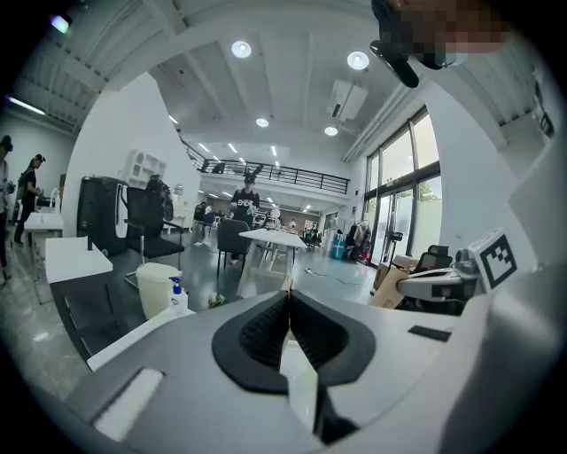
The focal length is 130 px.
- Which one's nearer, the spot at (292, 210) or the spot at (400, 179)?
- The spot at (400, 179)
- please estimate depth for the spot at (310, 156)
Measure in meters.
- 5.99 metres
- which is nearer, the spot at (222, 165) or the spot at (218, 110)
- The spot at (218, 110)
- Give me the depth of the spot at (317, 160). Measure in meters.
- 5.97 metres
- How much distance lies between the spot at (317, 160) and the spot at (292, 210), point to point in meters?
- 2.77 metres
